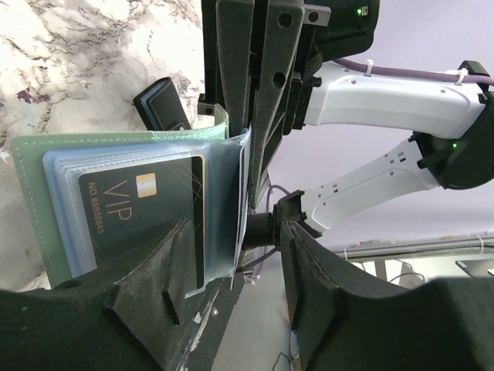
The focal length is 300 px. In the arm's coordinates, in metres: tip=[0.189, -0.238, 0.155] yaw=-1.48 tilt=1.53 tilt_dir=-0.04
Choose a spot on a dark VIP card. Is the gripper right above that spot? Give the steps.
Dark VIP card: pixel (131, 201)
Where the gripper would land: (24, 260)
Error right in the image ≈ -0.037 m (measured parallel to the ground, though from here the point appears right of the landing spot)
Error up in the image ≈ 0.001 m
Image right, in the arm's axes = (cos(yaw), sin(yaw)) = (cos(-1.48), sin(-1.48)) = (0.091, -0.996)
Image up, in the arm's axes = (-sin(yaw), cos(yaw)) = (0.996, 0.091)
Move = error right × image right + error up × image up = -0.037 × (0.091, -0.996) + 0.001 × (0.996, 0.091) = (-0.002, 0.037) m
New position = tip + move = (0.189, -0.238) + (-0.002, 0.037) = (0.187, -0.201) m
Length of the move = √((-0.002)² + 0.037²) = 0.037 m
Lined up (within 0.02 m)? 0.037 ≥ 0.02, so no
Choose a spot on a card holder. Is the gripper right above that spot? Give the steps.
Card holder: pixel (158, 104)
Where the gripper would land: (24, 260)
Error right in the image ≈ 0.060 m
Error up in the image ≈ 0.193 m
Image right, in the arm's axes = (cos(yaw), sin(yaw)) = (cos(-1.48), sin(-1.48)) = (0.091, -0.996)
Image up, in the arm's axes = (-sin(yaw), cos(yaw)) = (0.996, 0.091)
Move = error right × image right + error up × image up = 0.060 × (0.091, -0.996) + 0.193 × (0.996, 0.091) = (0.198, -0.042) m
New position = tip + move = (0.189, -0.238) + (0.198, -0.042) = (0.387, -0.280) m
Length of the move = √(0.198² + (-0.042)²) = 0.202 m
Lined up (within 0.02 m)? 0.202 ≥ 0.02, so no
